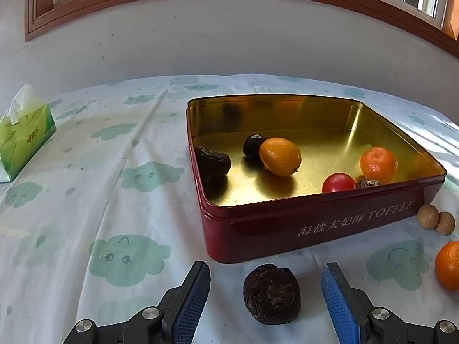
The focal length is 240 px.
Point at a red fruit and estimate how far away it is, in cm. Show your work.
Location: (338, 181)
Edge pixels: (322, 183), (354, 180)
Apparent span = √((354 − 322)² + (183 − 180)²) = 32 px
True span ≈ 2.7 cm
Distance = focal length × true span ÷ apparent span = 240 × 2.7 ÷ 32 = 20.2 cm
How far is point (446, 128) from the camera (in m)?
0.474
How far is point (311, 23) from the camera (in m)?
0.505
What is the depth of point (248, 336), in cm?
12.1
